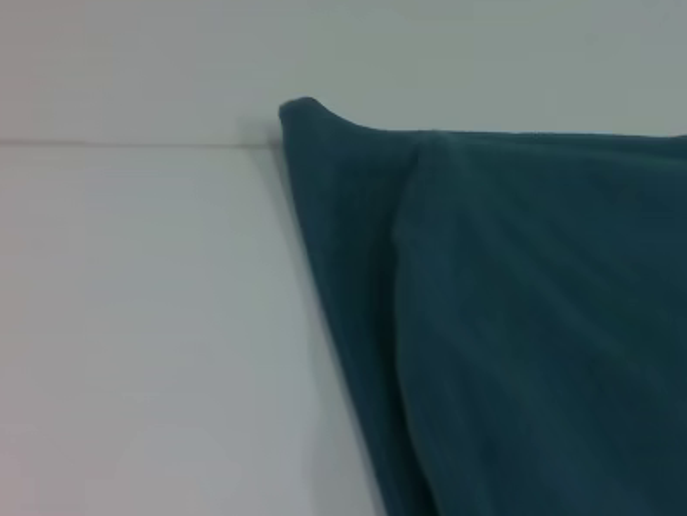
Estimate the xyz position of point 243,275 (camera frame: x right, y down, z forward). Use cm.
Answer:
(-2.7, 0.5, 29.3)

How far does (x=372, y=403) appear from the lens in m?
0.266

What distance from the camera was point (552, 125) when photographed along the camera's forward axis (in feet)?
1.252

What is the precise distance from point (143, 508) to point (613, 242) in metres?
0.176

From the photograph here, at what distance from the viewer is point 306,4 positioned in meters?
0.417

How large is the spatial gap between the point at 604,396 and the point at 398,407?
0.191 feet

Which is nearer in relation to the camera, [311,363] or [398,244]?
[311,363]

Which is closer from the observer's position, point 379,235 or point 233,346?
point 233,346

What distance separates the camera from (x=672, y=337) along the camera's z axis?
305 millimetres

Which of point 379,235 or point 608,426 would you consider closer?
point 608,426

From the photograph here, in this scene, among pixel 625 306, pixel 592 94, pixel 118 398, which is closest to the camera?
pixel 118 398

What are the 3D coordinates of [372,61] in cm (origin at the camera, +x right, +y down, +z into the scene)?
(1.1, -7.3, 39.2)

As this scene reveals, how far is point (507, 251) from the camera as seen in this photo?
0.322 metres

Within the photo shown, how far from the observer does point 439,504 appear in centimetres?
24.1

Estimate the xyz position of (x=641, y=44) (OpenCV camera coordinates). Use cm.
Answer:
(12.8, -9.2, 44.7)

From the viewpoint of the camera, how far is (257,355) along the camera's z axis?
271 mm

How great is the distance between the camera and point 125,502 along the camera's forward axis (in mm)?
233

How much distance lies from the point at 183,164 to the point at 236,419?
102mm

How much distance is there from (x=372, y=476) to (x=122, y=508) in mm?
56

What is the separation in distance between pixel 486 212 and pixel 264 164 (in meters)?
0.072

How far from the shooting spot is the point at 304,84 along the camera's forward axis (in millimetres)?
372

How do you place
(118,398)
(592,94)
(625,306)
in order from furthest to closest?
1. (592,94)
2. (625,306)
3. (118,398)

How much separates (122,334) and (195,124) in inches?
3.84
